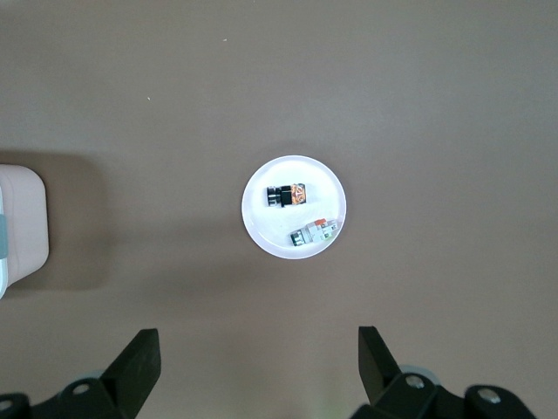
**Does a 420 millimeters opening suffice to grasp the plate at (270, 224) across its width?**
Yes.

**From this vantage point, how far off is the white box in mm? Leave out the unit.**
540

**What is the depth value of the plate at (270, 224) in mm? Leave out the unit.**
616

